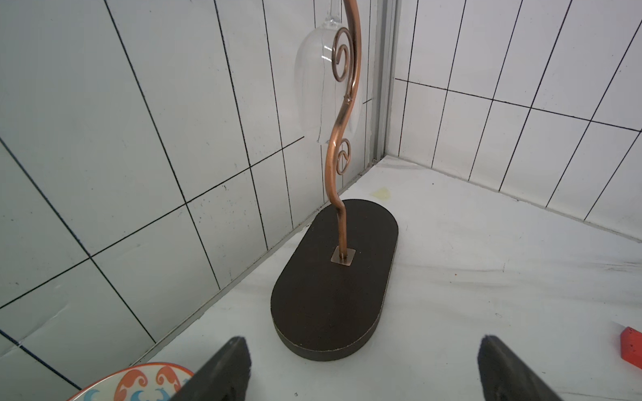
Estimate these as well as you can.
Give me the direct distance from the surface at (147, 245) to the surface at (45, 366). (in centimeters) About 10.7 cm.
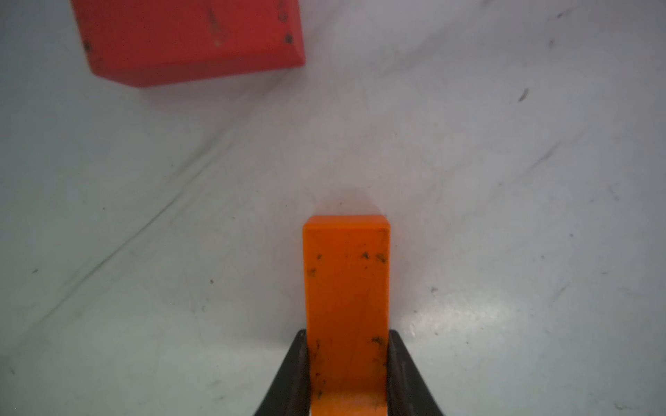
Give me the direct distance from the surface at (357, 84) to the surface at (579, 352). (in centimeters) About 13.0 cm.
